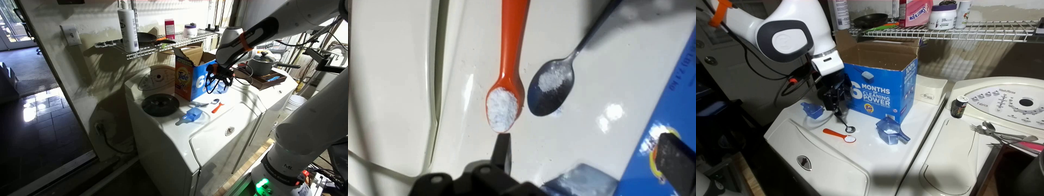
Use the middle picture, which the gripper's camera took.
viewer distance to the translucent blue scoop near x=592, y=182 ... 32.3 centimetres
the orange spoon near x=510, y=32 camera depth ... 24.9 centimetres
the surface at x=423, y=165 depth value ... 32.2 centimetres
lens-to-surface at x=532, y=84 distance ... 26.9 centimetres
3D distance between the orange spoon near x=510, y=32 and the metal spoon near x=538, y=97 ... 6.9 centimetres
